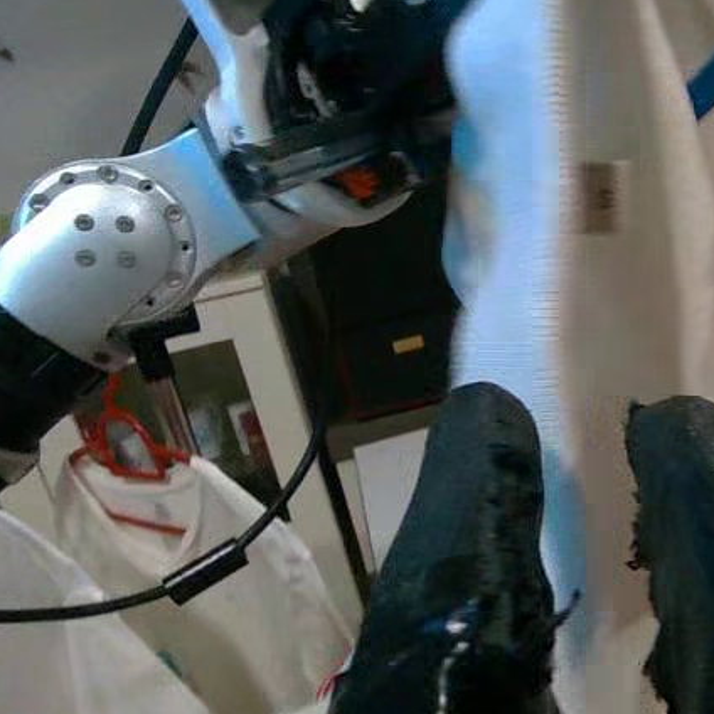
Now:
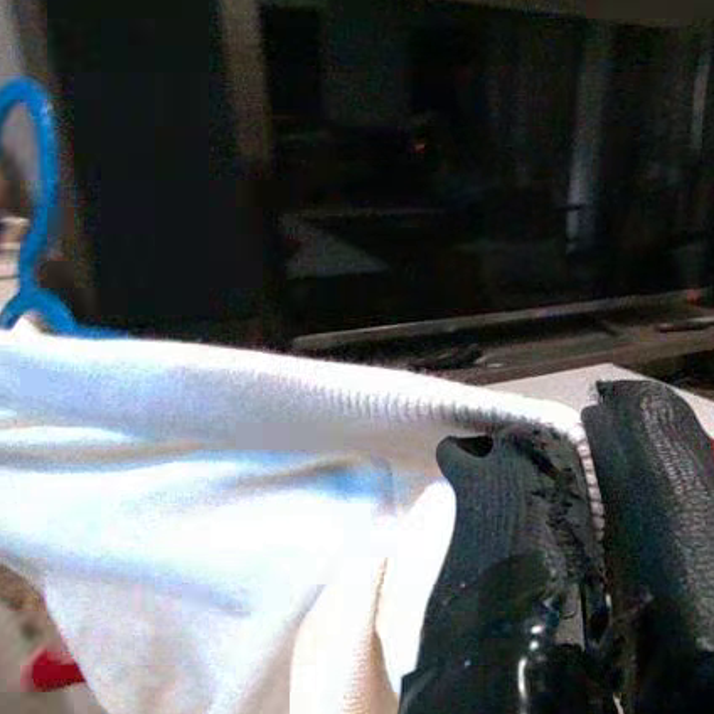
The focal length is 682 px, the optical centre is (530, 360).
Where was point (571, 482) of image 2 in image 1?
on the gripper
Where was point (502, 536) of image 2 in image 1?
on the gripper
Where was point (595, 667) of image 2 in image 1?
on the gripper
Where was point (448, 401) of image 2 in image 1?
moved
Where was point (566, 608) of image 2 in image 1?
on the gripper
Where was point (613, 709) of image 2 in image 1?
on the gripper
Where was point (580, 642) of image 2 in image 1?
on the gripper
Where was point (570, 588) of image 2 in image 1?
on the gripper
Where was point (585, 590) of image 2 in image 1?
on the gripper
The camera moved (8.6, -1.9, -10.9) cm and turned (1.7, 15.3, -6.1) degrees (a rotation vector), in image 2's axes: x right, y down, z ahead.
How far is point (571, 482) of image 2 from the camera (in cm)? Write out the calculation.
Match in image 1: it moves with the camera, so can't triangulate
Depth ≈ 7.5 cm
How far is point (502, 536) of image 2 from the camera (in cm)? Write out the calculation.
Match in image 1: it moves with the camera, so can't triangulate
Depth ≈ 6.5 cm
